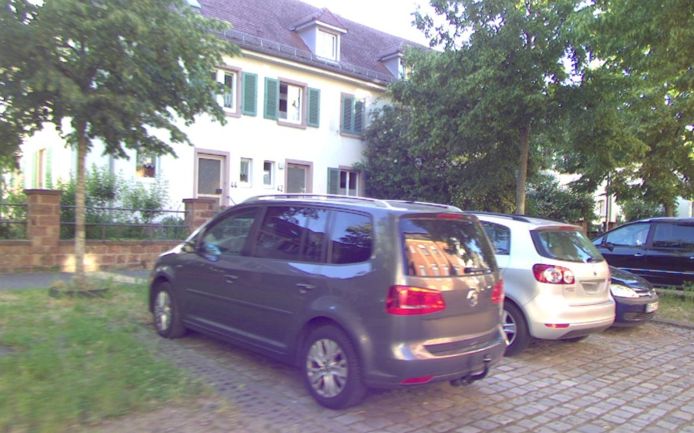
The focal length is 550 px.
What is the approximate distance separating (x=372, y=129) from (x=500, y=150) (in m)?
6.03

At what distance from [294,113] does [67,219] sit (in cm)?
986

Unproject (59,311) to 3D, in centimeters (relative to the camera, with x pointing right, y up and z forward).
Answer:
(-349, -111, 651)

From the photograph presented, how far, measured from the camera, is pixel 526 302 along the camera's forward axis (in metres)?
6.21

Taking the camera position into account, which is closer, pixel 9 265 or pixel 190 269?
pixel 190 269

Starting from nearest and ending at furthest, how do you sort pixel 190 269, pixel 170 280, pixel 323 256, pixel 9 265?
pixel 323 256
pixel 190 269
pixel 170 280
pixel 9 265

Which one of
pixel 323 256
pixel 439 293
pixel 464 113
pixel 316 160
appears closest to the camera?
pixel 439 293

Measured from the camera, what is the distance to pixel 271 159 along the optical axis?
19.0 m

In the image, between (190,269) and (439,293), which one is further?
(190,269)

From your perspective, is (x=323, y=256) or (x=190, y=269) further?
(x=190, y=269)

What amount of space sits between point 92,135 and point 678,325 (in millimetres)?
9272

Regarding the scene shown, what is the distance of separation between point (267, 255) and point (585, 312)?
3.60 m

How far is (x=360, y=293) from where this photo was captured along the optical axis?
4.18m

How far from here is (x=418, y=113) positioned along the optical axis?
16.6 meters

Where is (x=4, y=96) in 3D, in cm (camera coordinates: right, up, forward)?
(-408, 137, 640)

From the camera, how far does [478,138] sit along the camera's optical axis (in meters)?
17.2

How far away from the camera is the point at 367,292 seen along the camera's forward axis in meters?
4.15

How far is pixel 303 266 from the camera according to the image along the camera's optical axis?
459 centimetres

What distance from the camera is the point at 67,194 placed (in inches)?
457

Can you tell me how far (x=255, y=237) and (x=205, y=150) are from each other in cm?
1269

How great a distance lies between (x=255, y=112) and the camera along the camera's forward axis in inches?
720

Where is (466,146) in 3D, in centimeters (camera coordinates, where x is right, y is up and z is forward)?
(388, 219, 1824)

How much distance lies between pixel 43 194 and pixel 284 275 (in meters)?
7.88
